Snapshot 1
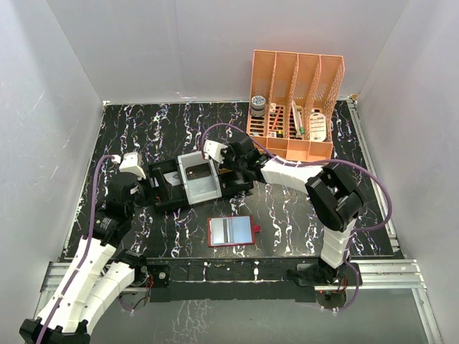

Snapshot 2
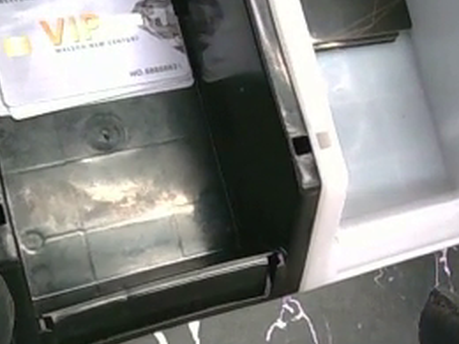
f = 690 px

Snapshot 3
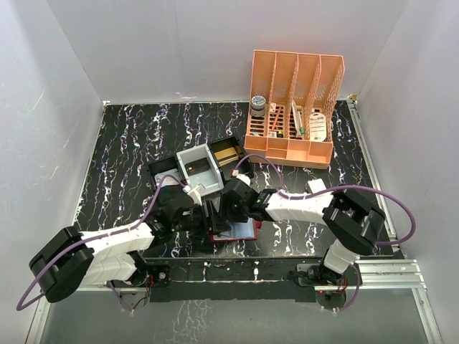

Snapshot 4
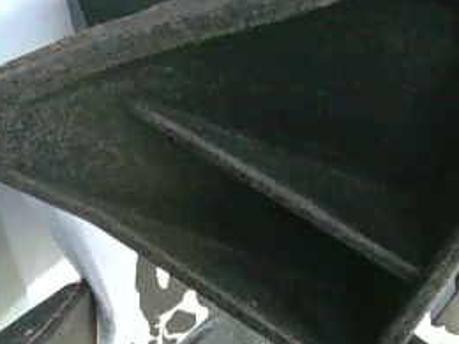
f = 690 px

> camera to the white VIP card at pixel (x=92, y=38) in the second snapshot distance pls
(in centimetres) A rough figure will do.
32 cm
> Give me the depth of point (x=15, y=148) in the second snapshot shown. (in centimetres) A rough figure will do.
30 cm
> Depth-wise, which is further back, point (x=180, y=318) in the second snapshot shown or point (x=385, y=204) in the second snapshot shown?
Point (x=385, y=204) in the second snapshot shown
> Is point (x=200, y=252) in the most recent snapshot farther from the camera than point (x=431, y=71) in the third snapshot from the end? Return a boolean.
False
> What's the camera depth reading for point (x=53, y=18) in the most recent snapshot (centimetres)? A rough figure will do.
15 cm
